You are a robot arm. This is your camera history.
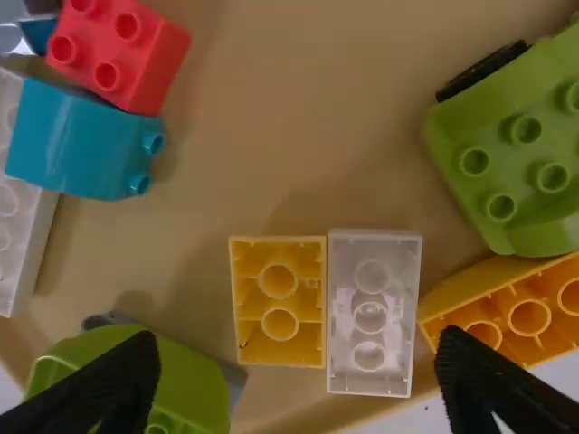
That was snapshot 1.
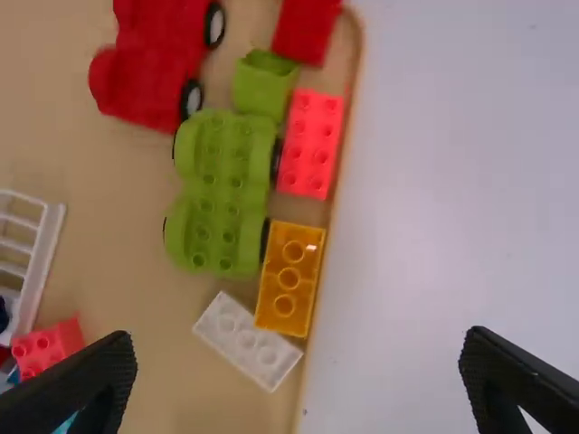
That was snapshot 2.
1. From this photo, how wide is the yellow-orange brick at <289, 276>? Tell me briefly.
33 millimetres or so.
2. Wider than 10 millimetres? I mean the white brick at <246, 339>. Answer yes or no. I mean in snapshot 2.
yes
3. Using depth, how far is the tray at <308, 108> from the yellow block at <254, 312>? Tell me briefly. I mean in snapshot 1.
Estimated: 76 millimetres.
